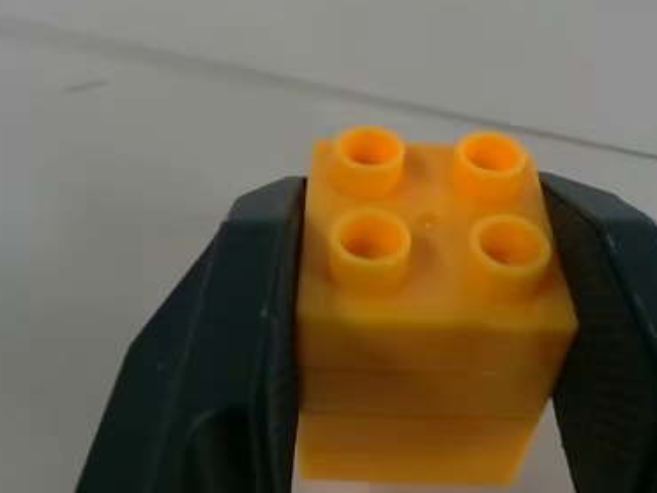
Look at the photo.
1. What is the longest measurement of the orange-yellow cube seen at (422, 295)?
Around 0.046 m long.
